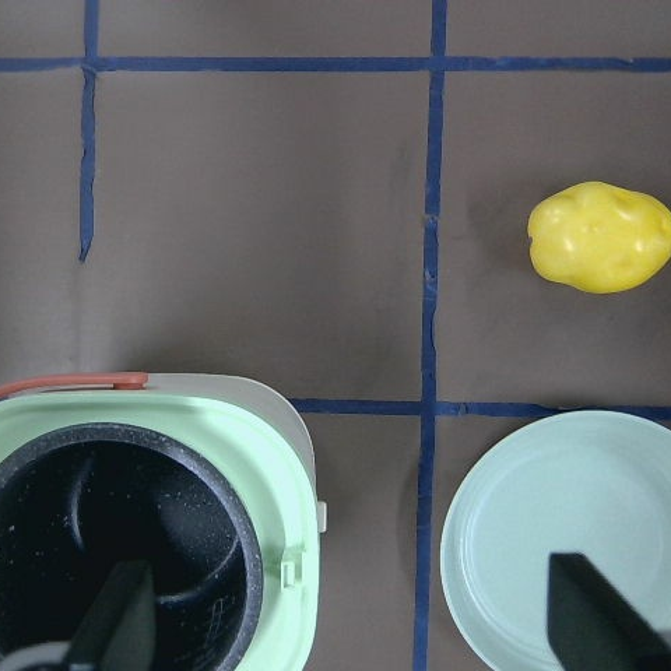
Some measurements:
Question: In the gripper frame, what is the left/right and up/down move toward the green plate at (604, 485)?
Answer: The gripper should go 199 millimeters right and 73 millimeters down.

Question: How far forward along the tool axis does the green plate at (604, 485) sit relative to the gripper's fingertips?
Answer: Estimated 282 millimeters.

